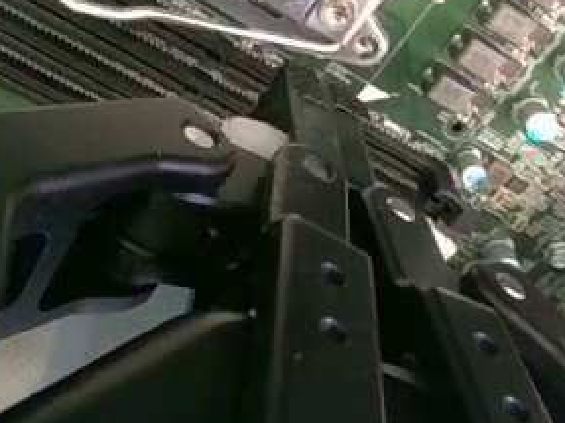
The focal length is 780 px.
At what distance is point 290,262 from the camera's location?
0.299 feet

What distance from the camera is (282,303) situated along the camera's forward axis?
0.084 meters

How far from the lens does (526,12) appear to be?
0.172 m

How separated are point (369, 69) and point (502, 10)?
0.109 feet

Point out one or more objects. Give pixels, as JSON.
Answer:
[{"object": "thin wire locking lever", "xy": [162, 14]}]

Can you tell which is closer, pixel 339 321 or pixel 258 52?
pixel 339 321

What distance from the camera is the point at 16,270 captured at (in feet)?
0.300

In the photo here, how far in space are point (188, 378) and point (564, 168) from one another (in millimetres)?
152

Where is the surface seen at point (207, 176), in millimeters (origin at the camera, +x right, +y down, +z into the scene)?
(-10, -5, 106)

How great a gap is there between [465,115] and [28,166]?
129 millimetres

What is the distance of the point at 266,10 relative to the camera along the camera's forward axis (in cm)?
17.2

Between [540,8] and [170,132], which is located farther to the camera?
[540,8]

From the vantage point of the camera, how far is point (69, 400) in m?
0.069

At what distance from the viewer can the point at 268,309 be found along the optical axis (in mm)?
84

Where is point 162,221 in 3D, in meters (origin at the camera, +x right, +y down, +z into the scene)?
(-0.016, 0.001, 0.107)

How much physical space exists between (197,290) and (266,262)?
0.022m

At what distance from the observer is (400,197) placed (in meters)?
0.131

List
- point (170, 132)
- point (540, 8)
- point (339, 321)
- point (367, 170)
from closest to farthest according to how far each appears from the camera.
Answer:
point (339, 321)
point (170, 132)
point (367, 170)
point (540, 8)
